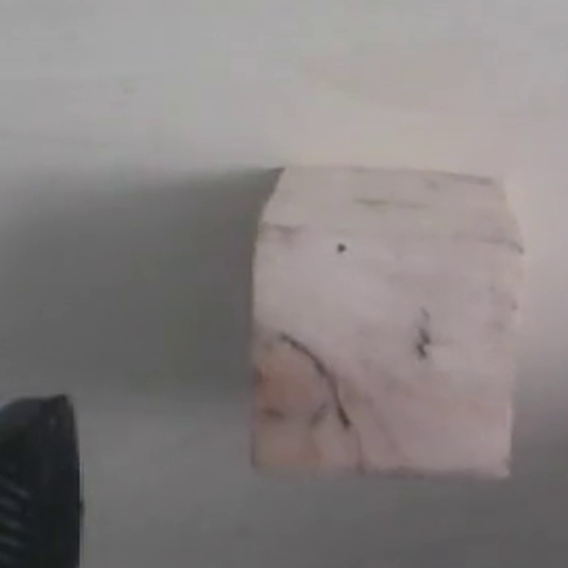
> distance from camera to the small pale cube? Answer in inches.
6.0
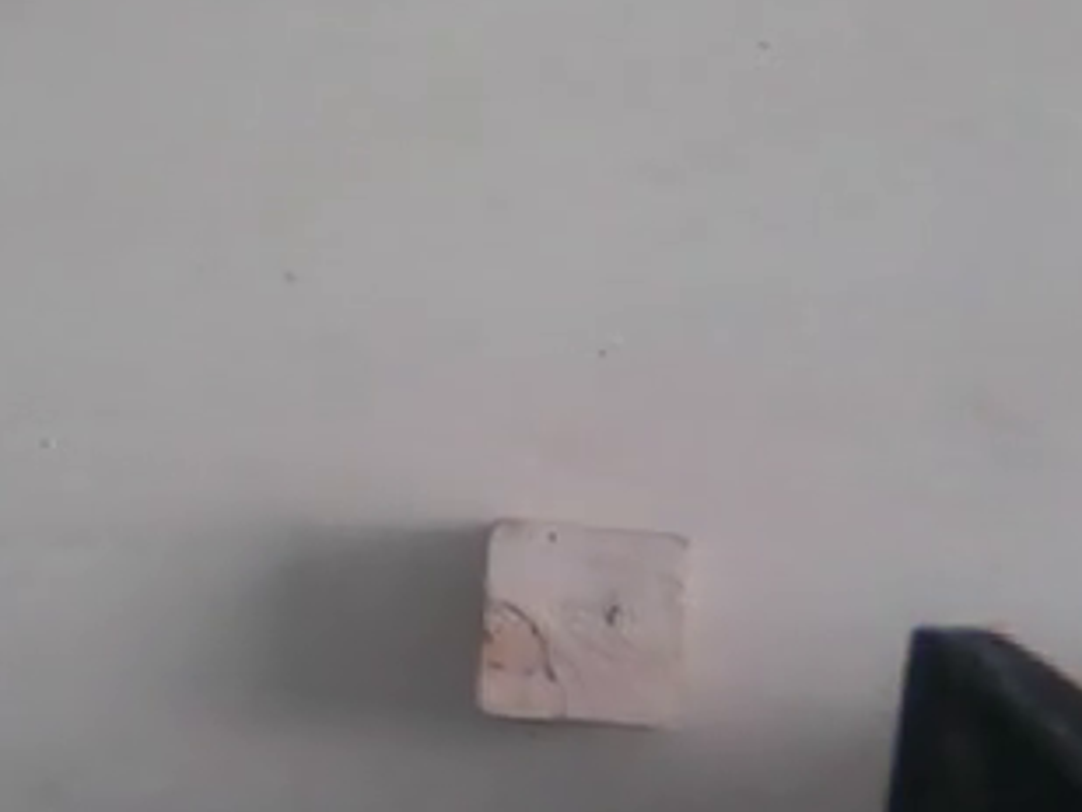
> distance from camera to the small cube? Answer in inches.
13.5
